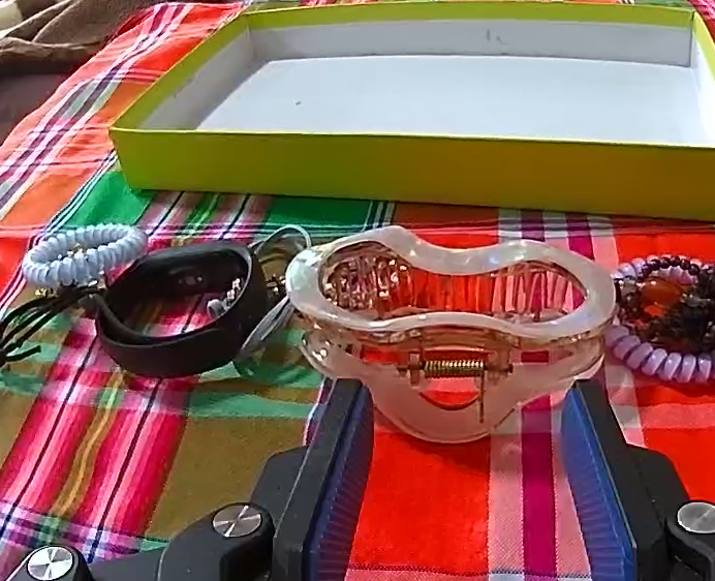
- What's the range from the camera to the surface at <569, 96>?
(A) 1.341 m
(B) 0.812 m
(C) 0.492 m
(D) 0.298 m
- D
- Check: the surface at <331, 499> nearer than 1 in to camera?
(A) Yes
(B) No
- B
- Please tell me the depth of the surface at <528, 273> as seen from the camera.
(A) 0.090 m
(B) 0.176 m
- B
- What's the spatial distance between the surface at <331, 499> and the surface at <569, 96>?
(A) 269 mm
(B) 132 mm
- A
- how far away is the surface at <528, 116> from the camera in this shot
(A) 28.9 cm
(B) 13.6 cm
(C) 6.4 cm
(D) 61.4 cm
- A
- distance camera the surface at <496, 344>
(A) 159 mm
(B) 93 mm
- A
